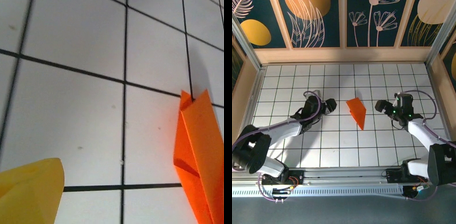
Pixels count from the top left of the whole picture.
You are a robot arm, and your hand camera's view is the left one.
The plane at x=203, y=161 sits 157 millimeters from the gripper's fingertips.
